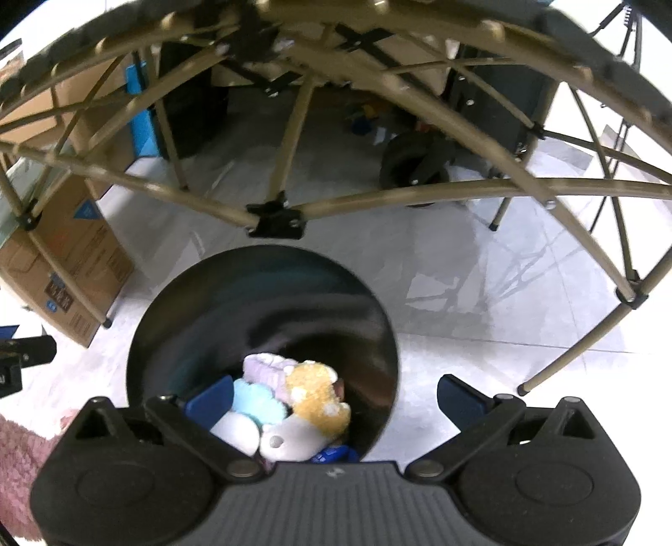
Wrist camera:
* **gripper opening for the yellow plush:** 5 centimeters
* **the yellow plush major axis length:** 10 centimeters
